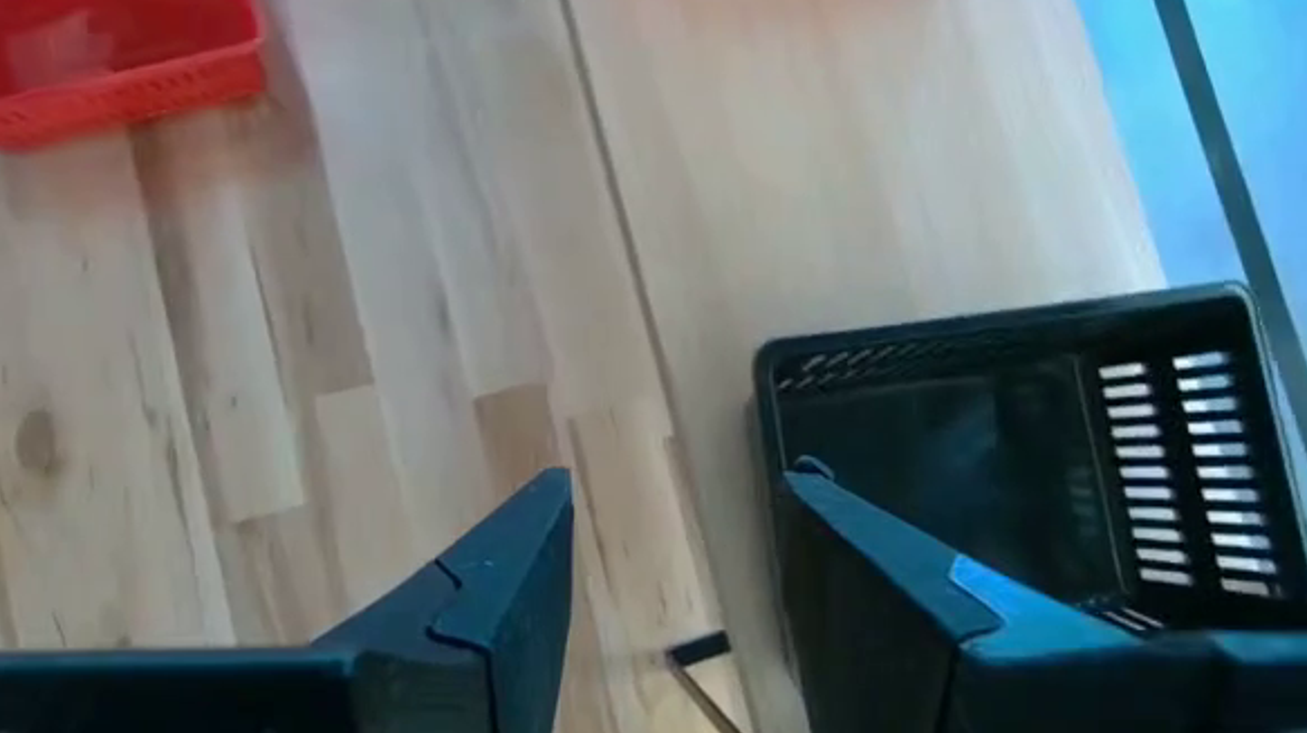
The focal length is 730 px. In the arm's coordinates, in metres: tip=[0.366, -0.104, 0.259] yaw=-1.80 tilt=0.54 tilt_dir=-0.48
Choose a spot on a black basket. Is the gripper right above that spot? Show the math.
Black basket: at (1057, 429)
Spot straight below the gripper: (552, 491)
Error right in the picture: about 0.175 m
Error up in the picture: about 0.022 m
Picture right, in the arm's axes = (cos(yaw), sin(yaw)) = (cos(-1.80), sin(-1.80)) = (-0.227, -0.974)
Picture up, in the arm's axes = (-sin(yaw), cos(yaw)) = (0.974, -0.227)
Move = error right * picture right + error up * picture up = 0.175 * (-0.227, -0.974) + 0.022 * (0.974, -0.227) = (-0.018, -0.175) m
Goal = tip + move = (0.366, -0.104) + (-0.018, -0.175) = (0.348, -0.279) m
Length of the move = sqrt((-0.018)^2 + (-0.175)^2) = 0.176 m
Lined up (within 0.02 m)? 0.176 >= 0.02, so no
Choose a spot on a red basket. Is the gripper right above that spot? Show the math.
Red basket: at (36, 54)
Spot straight below the gripper: (552, 491)
Error right in the picture: about -0.259 m
Error up in the picture: about 0.211 m
Picture right, in the arm's axes = (cos(yaw), sin(yaw)) = (cos(-1.80), sin(-1.80)) = (-0.227, -0.974)
Picture up, in the arm's axes = (-sin(yaw), cos(yaw)) = (0.974, -0.227)
Move = error right * picture right + error up * picture up = -0.259 * (-0.227, -0.974) + 0.211 * (0.974, -0.227) = (0.264, 0.204) m
Goal = tip + move = (0.366, -0.104) + (0.264, 0.204) = (0.630, 0.100) m
Length of the move = sqrt(0.264^2 + 0.204^2) = 0.334 m
Lined up (within 0.02 m)? 0.334 >= 0.02, so no
